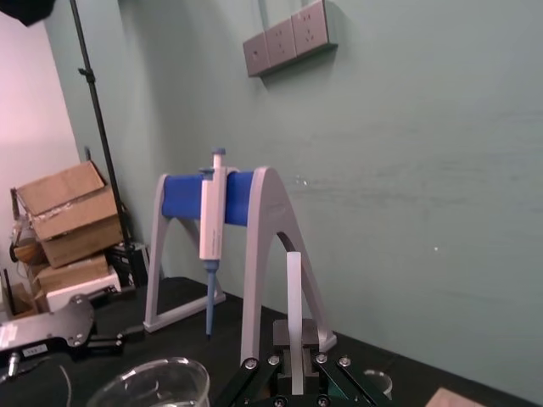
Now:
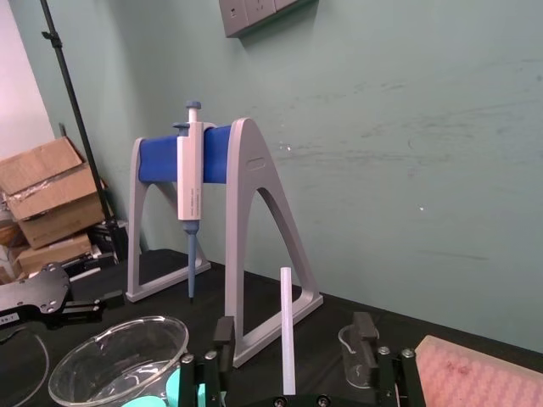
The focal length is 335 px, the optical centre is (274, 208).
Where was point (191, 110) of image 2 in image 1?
[216, 156]
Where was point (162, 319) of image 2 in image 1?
[185, 361]
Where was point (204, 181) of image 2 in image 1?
[226, 222]
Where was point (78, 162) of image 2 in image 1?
[100, 185]
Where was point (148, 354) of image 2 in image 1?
[168, 393]
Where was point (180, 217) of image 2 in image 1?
[201, 256]
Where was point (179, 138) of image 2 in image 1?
[204, 182]
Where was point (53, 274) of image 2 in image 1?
[80, 306]
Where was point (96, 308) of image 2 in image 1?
[118, 342]
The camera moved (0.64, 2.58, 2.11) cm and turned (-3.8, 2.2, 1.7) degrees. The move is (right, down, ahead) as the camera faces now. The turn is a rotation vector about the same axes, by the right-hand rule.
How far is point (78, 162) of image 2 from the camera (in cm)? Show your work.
In image 1: (100, 185)
Lens distortion: small
With the camera's turn undone = (100, 185) rotated by (3.8, -2.2, -1.7) degrees = (81, 167)
Parallax in y = 167 - 162 = 5 px, too small to triangulate
Depth by eye ≈ 163.9 cm
